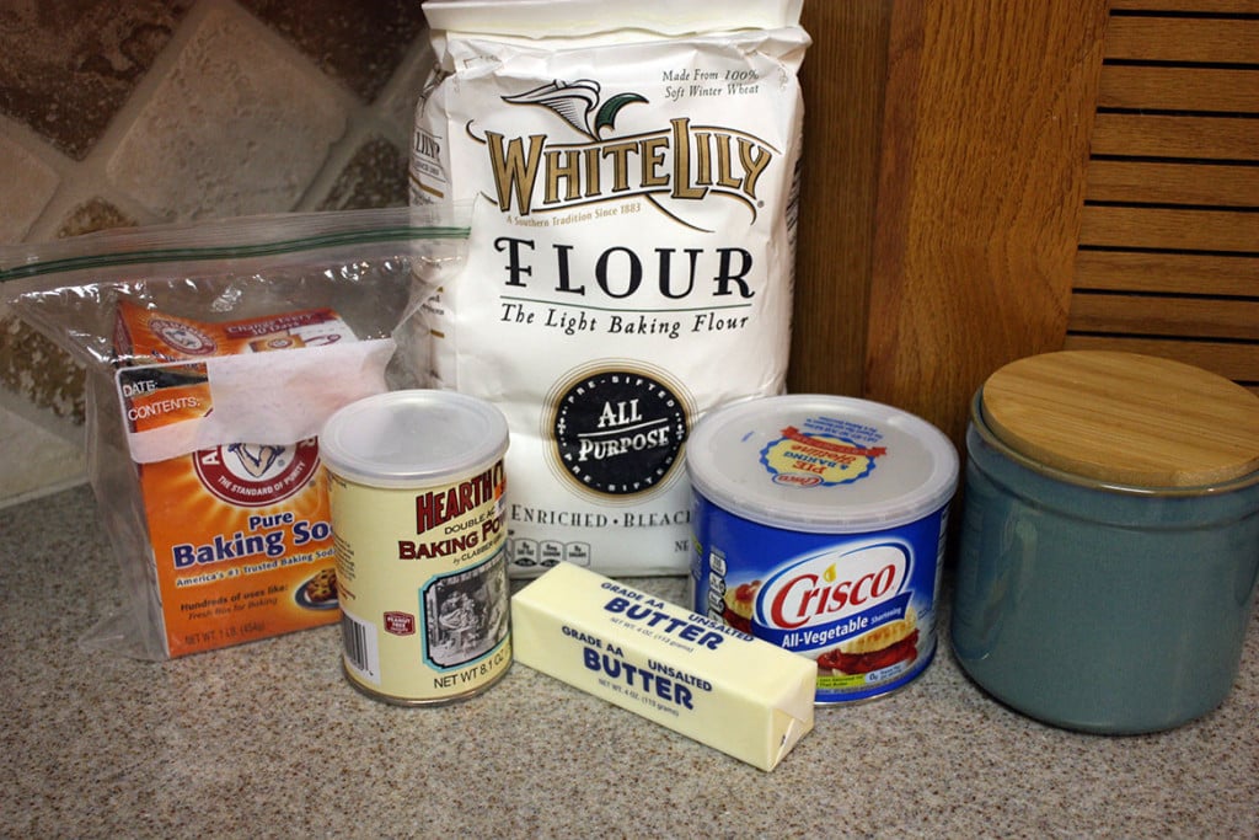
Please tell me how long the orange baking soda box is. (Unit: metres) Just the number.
0.124
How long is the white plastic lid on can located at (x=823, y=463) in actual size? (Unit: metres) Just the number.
0.102
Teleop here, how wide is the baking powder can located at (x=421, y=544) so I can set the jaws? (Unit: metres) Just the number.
0.061
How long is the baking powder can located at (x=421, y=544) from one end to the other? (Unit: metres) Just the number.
0.114
